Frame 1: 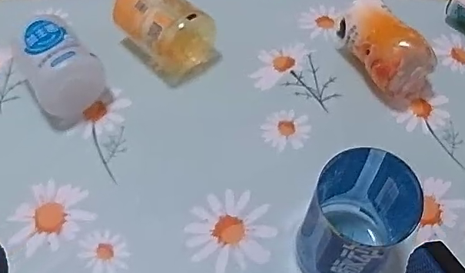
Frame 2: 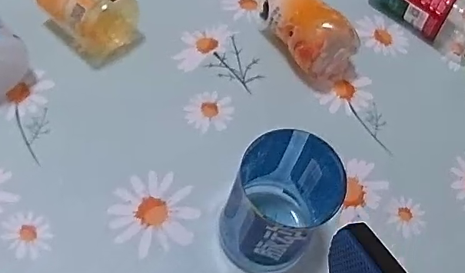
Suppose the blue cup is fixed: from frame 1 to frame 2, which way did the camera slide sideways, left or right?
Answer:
right
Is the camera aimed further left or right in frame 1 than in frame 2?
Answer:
left
